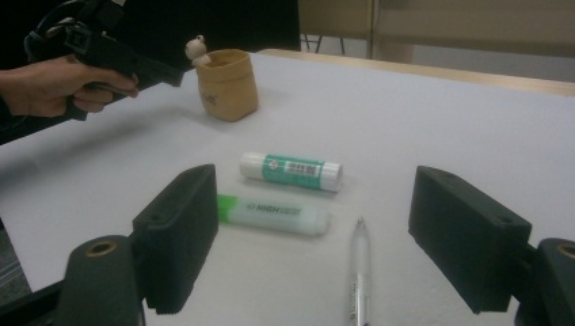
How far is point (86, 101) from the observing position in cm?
36.6

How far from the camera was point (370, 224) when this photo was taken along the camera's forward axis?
23.3 centimetres

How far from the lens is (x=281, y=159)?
0.276 meters

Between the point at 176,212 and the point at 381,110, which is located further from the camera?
the point at 381,110

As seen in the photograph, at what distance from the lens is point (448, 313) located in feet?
0.566

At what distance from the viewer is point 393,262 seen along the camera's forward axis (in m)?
0.204

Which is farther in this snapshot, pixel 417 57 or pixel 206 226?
pixel 417 57

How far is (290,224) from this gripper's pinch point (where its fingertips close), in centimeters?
12.4

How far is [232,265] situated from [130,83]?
0.967 ft

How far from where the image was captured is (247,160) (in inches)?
11.30

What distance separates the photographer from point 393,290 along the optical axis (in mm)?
188

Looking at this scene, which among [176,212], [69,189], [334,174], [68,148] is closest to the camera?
[176,212]

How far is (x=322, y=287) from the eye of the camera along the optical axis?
19.6cm

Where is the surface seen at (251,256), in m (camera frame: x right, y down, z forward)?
(-0.027, 0.070, 0.223)

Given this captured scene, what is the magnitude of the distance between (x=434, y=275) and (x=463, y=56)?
8.148 feet

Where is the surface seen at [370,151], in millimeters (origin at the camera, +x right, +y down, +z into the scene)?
(88, -12, 311)

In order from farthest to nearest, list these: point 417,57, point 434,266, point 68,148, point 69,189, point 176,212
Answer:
1. point 417,57
2. point 68,148
3. point 69,189
4. point 434,266
5. point 176,212

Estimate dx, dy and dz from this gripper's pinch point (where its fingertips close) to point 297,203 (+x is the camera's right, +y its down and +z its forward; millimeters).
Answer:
(1, 29, 151)

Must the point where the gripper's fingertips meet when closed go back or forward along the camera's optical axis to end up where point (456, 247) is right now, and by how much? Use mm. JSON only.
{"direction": "back", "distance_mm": 33}

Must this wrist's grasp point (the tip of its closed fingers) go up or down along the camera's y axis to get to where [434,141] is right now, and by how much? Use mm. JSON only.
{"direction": "up", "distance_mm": 29}

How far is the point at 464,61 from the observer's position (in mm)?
2184

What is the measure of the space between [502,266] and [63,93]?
426 mm

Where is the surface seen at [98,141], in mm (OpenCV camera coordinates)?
(-261, -29, 406)

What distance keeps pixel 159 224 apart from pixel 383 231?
0.195m

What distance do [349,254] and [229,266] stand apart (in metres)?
0.088

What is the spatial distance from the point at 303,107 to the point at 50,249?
31.6 centimetres

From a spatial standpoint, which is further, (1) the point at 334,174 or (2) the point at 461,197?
(1) the point at 334,174
